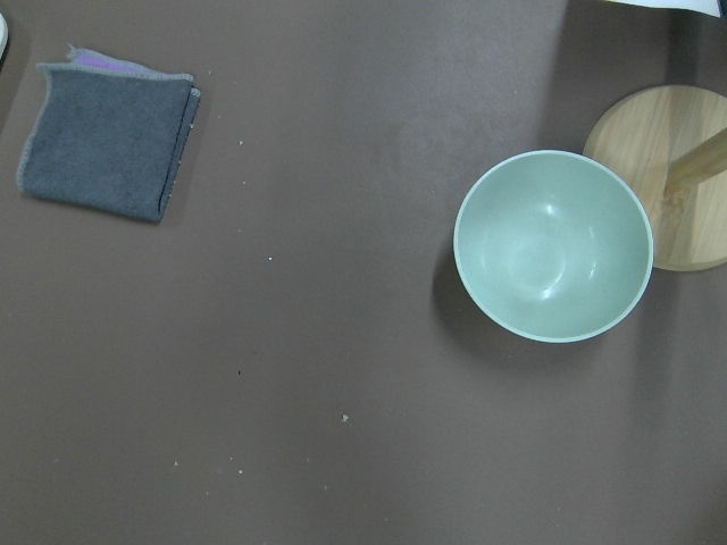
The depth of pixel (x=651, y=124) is 417mm.
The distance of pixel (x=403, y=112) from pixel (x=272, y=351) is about 223mm.
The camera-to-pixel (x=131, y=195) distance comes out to 424mm.
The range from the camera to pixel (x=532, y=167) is 378mm.
